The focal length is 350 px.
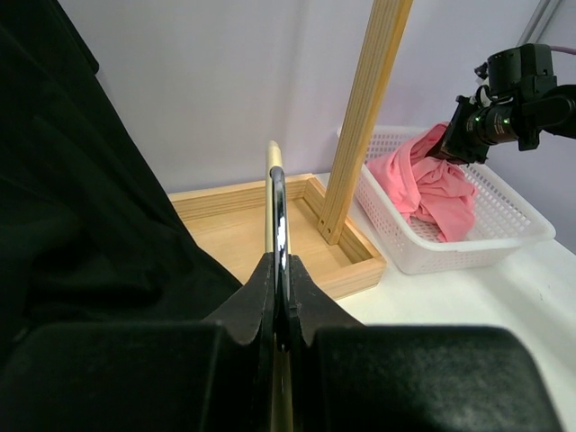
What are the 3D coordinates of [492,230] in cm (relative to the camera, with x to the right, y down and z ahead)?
(37.2, 2.1, 63.7)

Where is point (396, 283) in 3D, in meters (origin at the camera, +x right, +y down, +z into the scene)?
(0.167, 0.101, 0.547)

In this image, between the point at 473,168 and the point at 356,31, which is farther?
the point at 473,168

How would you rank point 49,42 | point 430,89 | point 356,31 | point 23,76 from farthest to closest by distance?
point 430,89
point 356,31
point 49,42
point 23,76

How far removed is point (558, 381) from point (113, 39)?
0.73 m

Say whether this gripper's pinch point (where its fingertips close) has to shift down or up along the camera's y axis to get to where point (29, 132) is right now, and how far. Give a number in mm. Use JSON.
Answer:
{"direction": "up", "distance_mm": 92}

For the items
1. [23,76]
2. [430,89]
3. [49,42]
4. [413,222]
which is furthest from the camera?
[430,89]

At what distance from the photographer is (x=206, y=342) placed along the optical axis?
0.109 ft

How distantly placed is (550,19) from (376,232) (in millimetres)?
582

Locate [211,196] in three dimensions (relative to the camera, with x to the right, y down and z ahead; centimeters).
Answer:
(-12.7, -3.7, 57.2)

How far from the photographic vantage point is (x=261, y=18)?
50.9 cm

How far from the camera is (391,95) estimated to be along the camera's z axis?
70.7 cm

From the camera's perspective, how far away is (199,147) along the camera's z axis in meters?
0.60

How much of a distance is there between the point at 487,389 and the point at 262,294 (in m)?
0.07

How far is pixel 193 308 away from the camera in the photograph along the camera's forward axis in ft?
1.12

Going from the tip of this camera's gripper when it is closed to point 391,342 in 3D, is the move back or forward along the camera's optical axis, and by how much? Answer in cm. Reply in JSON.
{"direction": "back", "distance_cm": 11.6}

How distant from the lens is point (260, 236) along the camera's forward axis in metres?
0.58

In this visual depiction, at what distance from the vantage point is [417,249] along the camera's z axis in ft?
1.59

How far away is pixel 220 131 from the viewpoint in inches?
23.72

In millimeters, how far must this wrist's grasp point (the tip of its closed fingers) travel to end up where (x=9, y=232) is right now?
162

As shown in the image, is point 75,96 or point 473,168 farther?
point 473,168

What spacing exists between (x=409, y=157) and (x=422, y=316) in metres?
0.29

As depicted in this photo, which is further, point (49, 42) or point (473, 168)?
point (473, 168)

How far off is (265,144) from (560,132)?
17.48 inches

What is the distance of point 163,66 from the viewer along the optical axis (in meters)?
0.50

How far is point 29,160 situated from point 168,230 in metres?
0.15

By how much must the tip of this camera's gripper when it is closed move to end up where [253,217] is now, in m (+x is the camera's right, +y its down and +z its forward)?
(-0.060, -0.023, 0.460)
